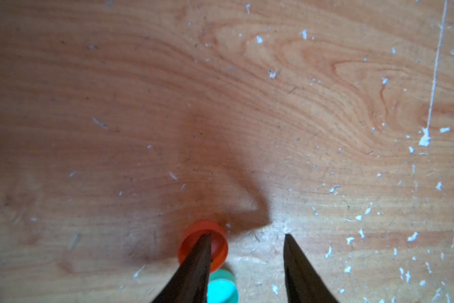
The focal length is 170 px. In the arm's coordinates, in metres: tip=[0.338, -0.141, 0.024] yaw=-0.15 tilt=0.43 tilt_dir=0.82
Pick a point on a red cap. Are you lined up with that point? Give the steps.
Red cap: pixel (218, 246)
Going straight down, the gripper lands at: (241, 233)
Error right in the image: about -0.014 m
Error up in the image: about -0.002 m
Image right, in the arm's axes = (cos(yaw), sin(yaw)) = (cos(-0.15), sin(-0.15)) = (0.989, -0.149)
Image up, in the arm's axes = (-sin(yaw), cos(yaw)) = (0.149, 0.989)
Move = error right * image right + error up * image up = -0.014 * (0.989, -0.149) + (-0.002) * (0.149, 0.989) = (-0.014, 0.000) m
Goal = tip + move = (0.338, -0.141) + (-0.014, 0.000) = (0.324, -0.141) m
Length of the move = sqrt((-0.014)^2 + 0.000^2) = 0.014 m
Lined up (within 0.02 m)? 0.014 < 0.02, so yes
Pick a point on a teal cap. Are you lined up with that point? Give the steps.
Teal cap: pixel (222, 287)
Going straight down, the gripper lands at: (241, 233)
Error right in the image: about -0.012 m
Error up in the image: about -0.026 m
Image right, in the arm's axes = (cos(yaw), sin(yaw)) = (cos(-0.15), sin(-0.15)) = (0.989, -0.149)
Image up, in the arm's axes = (-sin(yaw), cos(yaw)) = (0.149, 0.989)
Move = error right * image right + error up * image up = -0.012 * (0.989, -0.149) + (-0.026) * (0.149, 0.989) = (-0.016, -0.024) m
Goal = tip + move = (0.338, -0.141) + (-0.016, -0.024) = (0.322, -0.165) m
Length of the move = sqrt((-0.016)^2 + (-0.024)^2) = 0.029 m
Lined up (within 0.02 m)? 0.029 >= 0.02, so no
